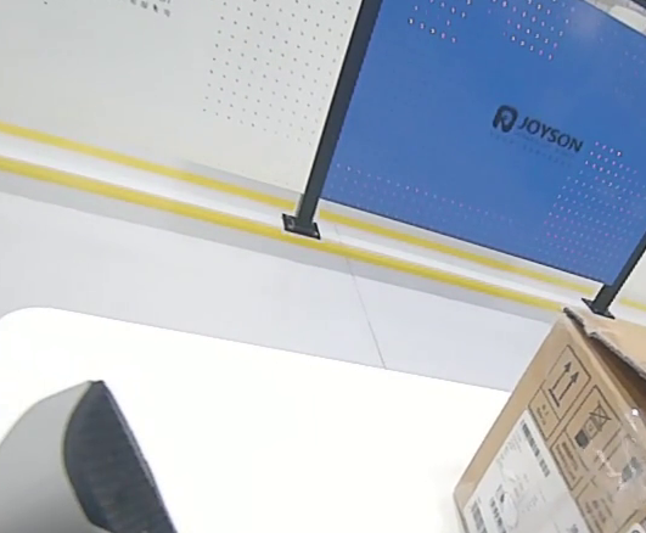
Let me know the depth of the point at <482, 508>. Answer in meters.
Estimated at 0.352 m.
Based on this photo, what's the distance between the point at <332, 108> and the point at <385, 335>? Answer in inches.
I get 32.4 in.
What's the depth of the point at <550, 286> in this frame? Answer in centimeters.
I'd estimate 257.8 cm.
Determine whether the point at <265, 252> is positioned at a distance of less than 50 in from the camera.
No.
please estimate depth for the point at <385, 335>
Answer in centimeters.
183.7 cm from the camera.
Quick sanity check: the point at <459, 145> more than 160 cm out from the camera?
Yes.
